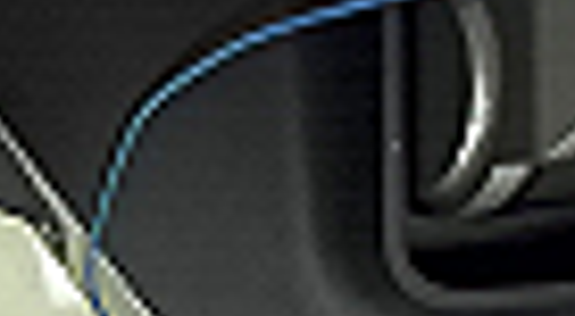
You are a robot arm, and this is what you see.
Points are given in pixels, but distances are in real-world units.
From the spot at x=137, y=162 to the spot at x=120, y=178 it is 12 mm.
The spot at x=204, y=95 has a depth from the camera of 393 mm.
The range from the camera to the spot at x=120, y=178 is 381 mm.
